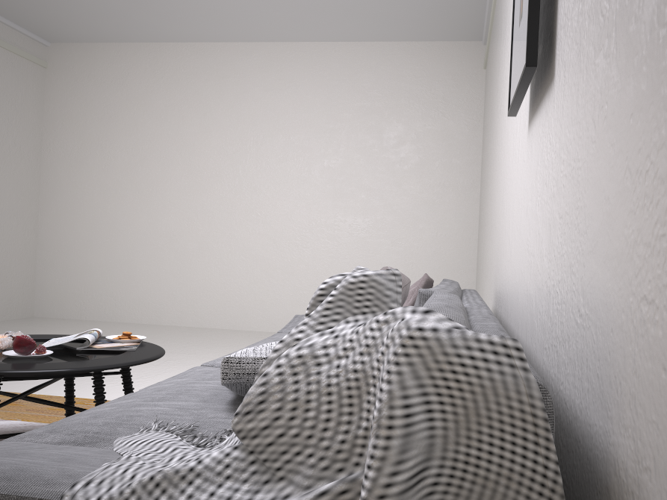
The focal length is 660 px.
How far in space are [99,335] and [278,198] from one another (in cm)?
463

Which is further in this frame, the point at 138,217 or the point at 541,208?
the point at 138,217

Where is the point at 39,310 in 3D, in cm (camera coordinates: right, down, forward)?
(-344, 71, 785)

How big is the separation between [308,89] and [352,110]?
0.54 metres

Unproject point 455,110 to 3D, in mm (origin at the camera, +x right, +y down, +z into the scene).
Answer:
(1293, -1479, 7011)

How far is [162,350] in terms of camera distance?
2677mm

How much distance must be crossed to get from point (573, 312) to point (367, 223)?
5.98m

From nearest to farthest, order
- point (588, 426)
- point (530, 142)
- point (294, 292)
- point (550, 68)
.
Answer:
point (588, 426), point (550, 68), point (530, 142), point (294, 292)

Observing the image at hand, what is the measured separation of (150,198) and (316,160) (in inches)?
77.4

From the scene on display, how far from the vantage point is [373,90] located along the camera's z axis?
23.5 ft

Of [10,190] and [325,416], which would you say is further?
[10,190]

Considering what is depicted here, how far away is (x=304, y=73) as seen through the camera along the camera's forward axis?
732 centimetres

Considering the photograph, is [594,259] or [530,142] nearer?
[594,259]

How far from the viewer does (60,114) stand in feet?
25.7

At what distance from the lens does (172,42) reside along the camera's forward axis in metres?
7.60

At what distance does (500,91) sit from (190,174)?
439 centimetres

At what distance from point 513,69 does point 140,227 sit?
6.22 metres

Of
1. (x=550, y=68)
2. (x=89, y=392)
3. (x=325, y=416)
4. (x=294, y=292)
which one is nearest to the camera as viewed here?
(x=325, y=416)

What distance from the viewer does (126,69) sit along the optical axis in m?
7.71

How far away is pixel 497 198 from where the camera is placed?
3.79 meters

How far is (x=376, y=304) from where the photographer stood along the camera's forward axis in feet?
3.66

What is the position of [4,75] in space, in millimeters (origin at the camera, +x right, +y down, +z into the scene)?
(-3509, -1870, 7210)

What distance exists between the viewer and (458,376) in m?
0.84
